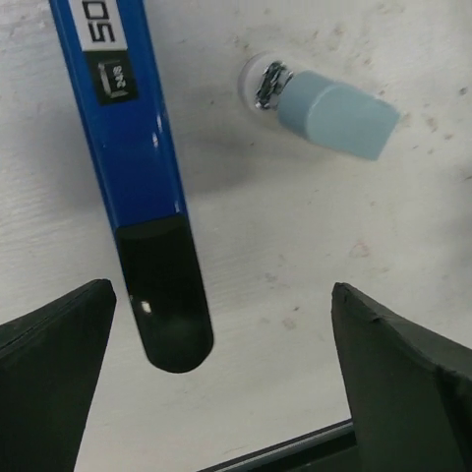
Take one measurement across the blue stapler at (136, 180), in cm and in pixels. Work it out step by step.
Physical size: about 2.7 cm
Edge pixels: (101, 190), (179, 170)
Size in pixels = sqrt((179 - 101)^2 + (190 - 170)^2) = 81 px
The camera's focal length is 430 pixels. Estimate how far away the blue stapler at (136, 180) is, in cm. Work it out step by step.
Distance = focal length * physical size / size in pixels = 430 * 2.7 / 81 = 14.3 cm
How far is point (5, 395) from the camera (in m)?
0.080
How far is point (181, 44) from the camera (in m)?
0.168
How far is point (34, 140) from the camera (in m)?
0.171
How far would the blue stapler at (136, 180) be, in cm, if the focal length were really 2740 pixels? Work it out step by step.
Distance = focal length * physical size / size in pixels = 2740 * 2.7 / 81 = 91.3 cm
